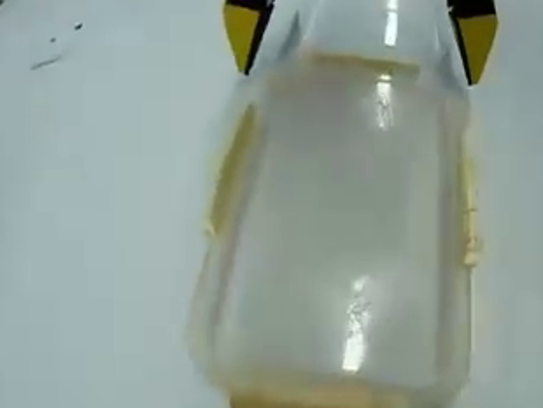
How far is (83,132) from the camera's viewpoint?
234 millimetres

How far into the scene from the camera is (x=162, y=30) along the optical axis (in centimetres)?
28.8

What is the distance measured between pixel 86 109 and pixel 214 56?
0.10 m

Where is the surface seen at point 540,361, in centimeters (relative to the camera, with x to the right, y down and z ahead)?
(11.0, 6.3, 11.4)

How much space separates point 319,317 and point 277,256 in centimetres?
3.3

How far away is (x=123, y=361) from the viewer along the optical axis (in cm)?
14.7

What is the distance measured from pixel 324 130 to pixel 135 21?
24.7 centimetres

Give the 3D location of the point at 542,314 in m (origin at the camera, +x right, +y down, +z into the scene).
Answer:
(0.116, 0.045, 0.124)

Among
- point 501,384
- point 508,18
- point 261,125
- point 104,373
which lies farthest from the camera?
point 508,18

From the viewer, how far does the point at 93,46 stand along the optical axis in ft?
1.00

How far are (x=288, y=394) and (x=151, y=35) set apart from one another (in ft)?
0.96

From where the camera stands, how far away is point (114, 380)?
5.62 inches

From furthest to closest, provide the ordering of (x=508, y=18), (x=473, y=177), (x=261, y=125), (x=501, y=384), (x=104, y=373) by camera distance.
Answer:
(x=508, y=18) → (x=261, y=125) → (x=473, y=177) → (x=104, y=373) → (x=501, y=384)

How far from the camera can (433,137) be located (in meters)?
0.18

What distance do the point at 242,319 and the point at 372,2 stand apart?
262 millimetres

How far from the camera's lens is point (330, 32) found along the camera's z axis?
0.25m

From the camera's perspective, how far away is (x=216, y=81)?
0.23m

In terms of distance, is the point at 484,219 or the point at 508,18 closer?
the point at 484,219

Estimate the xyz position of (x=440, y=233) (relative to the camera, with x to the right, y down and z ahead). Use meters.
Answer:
(0.075, 0.012, 0.152)

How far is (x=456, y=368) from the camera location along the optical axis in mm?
121

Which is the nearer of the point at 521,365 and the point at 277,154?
the point at 521,365

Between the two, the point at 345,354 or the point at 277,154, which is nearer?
the point at 345,354
